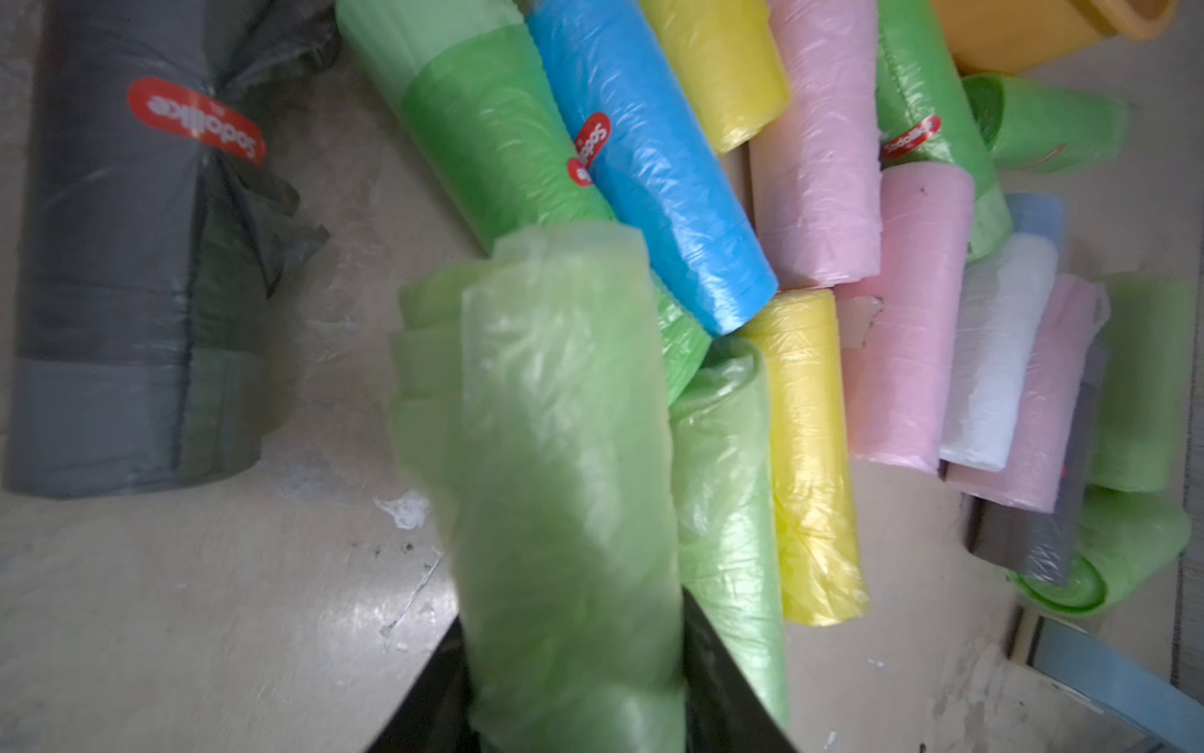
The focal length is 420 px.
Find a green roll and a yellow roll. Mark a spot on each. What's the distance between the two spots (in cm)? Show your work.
Green roll: pixel (721, 409), depth: about 14.1 cm
Yellow roll: pixel (792, 331), depth: about 16.6 cm
Gap across the image: about 4.5 cm
Depth gap = 16.6 - 14.1 = 2.5 cm
Total distance = sqrt(gap across the image^2 + depth gap^2) = sqrt(4.5^2 + 2.5^2) = 5.1 cm
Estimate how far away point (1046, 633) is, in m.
0.286
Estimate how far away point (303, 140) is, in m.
0.134
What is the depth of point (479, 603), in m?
0.066
